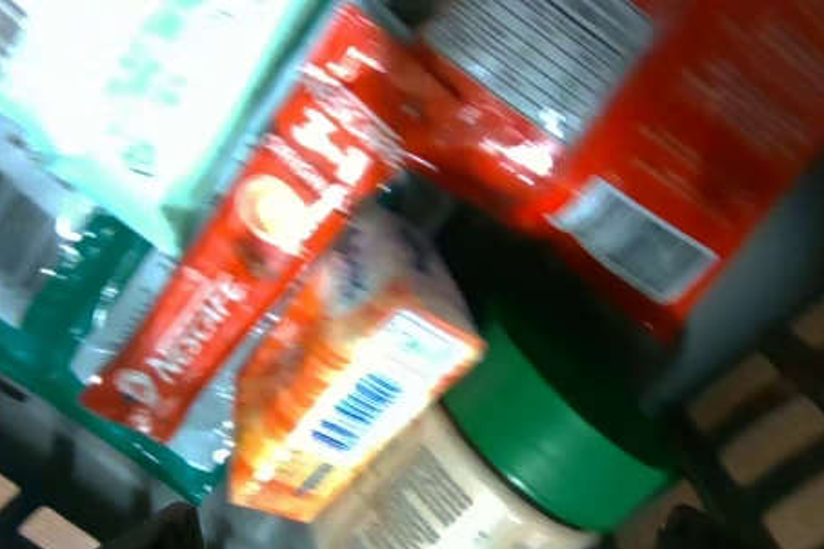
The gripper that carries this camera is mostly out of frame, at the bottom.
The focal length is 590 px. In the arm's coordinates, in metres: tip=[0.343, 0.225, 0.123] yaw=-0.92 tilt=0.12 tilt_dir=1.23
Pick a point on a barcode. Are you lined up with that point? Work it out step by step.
Barcode: pixel (644, 251)
Where the gripper would land: (434, 402)
Error right in the image ≈ 0.053 m
Error up in the image ≈ 0.030 m
Image right, in the arm's axes = (cos(yaw), sin(yaw)) = (cos(-0.92), sin(-0.92)) = (0.606, -0.796)
Image up, in the arm's axes = (-sin(yaw), cos(yaw)) = (0.796, 0.606)
Move = error right × image right + error up × image up = 0.053 × (0.606, -0.796) + 0.030 × (0.796, 0.606) = (0.056, -0.024) m
Goal = tip + move = (0.343, 0.225) + (0.056, -0.024) = (0.399, 0.201) m
Distance to move = √(0.056² + (-0.024)²) = 0.061 m
Lined up (within 0.02 m)? 0.061 ≥ 0.02, so no
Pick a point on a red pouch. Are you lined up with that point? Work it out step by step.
Red pouch: pixel (361, 108)
Where the gripper would land: (434, 402)
Error right in the image ≈ -0.020 m
Error up in the image ≈ 0.065 m
Image right, in the arm's axes = (cos(yaw), sin(yaw)) = (cos(-0.92), sin(-0.92)) = (0.606, -0.796)
Image up, in the arm's axes = (-sin(yaw), cos(yaw)) = (0.796, 0.606)
Move = error right × image right + error up × image up = -0.020 × (0.606, -0.796) + 0.065 × (0.796, 0.606) = (0.040, 0.055) m
Goal = tip + move = (0.343, 0.225) + (0.040, 0.055) = (0.383, 0.280) m
Distance to move = √(0.040² + 0.055²) = 0.068 m
Lined up (within 0.02 m)? 0.068 ≥ 0.02, so no
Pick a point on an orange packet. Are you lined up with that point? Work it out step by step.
Orange packet: pixel (373, 344)
Where the gripper would land: (434, 402)
Error right in the image ≈ -0.013 m
Error up in the image ≈ 0.015 m
Image right, in the arm's axes = (cos(yaw), sin(yaw)) = (cos(-0.92), sin(-0.92)) = (0.606, -0.796)
Image up, in the arm's axes = (-sin(yaw), cos(yaw)) = (0.796, 0.606)
Move = error right × image right + error up × image up = -0.013 × (0.606, -0.796) + 0.015 × (0.796, 0.606) = (0.004, 0.019) m
Goal = tip + move = (0.343, 0.225) + (0.004, 0.019) = (0.347, 0.244) m
Distance to move = √(0.004² + 0.019²) = 0.019 m
Lined up (within 0.02 m)? 0.019 < 0.02, so yes
